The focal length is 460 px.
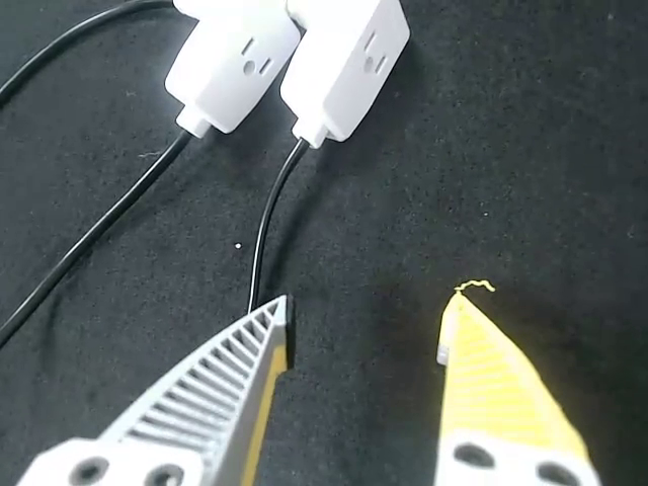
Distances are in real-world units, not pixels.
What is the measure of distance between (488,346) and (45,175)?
199mm

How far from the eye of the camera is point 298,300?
16.1cm

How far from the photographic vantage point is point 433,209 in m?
0.155

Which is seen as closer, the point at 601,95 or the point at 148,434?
the point at 148,434

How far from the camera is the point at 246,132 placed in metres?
0.184

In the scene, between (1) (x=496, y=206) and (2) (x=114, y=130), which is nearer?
(1) (x=496, y=206)

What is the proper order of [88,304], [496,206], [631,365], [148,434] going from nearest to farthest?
[148,434] → [631,365] → [496,206] → [88,304]

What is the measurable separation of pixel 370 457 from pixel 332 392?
22mm

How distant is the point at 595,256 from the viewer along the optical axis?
13.7 cm

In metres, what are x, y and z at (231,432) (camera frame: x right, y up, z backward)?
(-0.015, -0.035, -0.083)

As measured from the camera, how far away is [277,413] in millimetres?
154

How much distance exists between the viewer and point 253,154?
0.181m

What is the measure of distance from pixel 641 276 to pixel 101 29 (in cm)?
24.1

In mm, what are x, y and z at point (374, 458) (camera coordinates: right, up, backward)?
(19, -68, -142)

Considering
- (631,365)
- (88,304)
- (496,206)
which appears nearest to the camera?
(631,365)

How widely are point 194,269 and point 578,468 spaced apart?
0.138m

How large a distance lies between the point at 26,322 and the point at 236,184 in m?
0.107

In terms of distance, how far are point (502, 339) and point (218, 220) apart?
0.112 metres

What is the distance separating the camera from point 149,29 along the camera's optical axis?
21.2 cm

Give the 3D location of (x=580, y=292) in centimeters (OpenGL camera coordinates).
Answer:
(7.9, -1.6, -13.6)

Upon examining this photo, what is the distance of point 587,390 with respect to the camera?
13.0 centimetres

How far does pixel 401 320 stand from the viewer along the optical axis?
14.9cm

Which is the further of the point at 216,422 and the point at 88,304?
the point at 88,304
